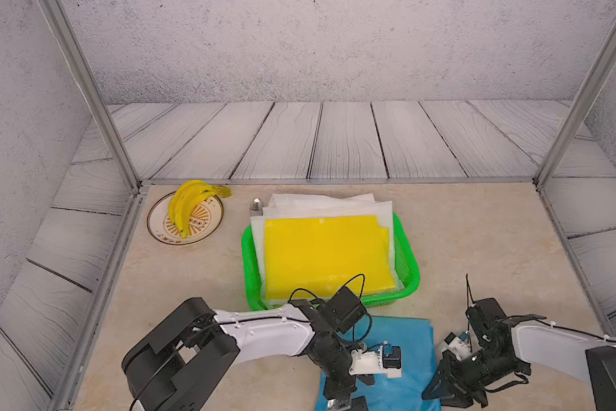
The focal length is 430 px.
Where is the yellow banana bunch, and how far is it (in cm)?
(188, 194), 112.4 cm
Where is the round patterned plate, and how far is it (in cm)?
(206, 218), 114.6 cm
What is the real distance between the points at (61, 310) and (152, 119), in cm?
50.7
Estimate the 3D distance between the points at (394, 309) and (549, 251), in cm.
43.7
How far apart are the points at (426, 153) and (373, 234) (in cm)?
34.7
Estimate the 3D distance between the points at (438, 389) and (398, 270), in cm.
27.4
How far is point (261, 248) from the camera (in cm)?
97.0
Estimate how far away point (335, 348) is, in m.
0.752
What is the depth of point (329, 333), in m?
0.682
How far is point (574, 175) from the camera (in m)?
1.129
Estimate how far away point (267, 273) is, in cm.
93.2
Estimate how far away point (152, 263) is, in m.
1.067
